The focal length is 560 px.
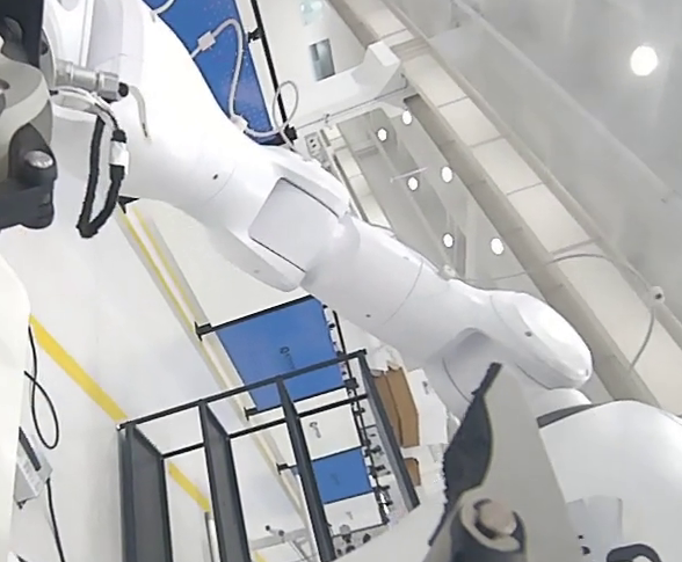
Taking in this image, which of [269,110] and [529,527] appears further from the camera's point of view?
[269,110]

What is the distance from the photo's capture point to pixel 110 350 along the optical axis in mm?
2421

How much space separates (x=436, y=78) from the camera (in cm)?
577.2

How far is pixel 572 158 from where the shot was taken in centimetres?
499.3

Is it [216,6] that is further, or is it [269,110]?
[269,110]

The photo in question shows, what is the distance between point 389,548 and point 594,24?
471.2 cm

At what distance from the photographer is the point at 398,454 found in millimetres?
1991

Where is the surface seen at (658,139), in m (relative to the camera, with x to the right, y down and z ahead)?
(2.065, -0.921, 4.290)

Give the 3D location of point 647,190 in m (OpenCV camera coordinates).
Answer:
(2.094, -0.612, 4.469)

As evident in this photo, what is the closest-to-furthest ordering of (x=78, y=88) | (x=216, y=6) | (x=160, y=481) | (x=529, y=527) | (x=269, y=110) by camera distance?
(x=529, y=527), (x=78, y=88), (x=160, y=481), (x=216, y=6), (x=269, y=110)

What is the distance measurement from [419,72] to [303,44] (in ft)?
3.957

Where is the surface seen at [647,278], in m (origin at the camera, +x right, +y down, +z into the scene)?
(2.219, 0.000, 4.675)

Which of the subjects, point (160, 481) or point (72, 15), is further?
point (160, 481)

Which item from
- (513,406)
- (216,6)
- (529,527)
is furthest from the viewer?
(216,6)

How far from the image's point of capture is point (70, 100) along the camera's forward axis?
0.755 feet

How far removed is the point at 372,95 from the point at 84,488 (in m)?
5.124

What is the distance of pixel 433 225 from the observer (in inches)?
243.02

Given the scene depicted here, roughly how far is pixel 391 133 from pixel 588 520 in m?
6.045

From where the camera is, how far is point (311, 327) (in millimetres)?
3943

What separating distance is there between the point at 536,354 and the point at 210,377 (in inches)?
142.75

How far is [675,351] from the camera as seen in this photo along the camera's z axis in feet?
14.454

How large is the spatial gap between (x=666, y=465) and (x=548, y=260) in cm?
477.2

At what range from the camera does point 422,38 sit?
5931 mm
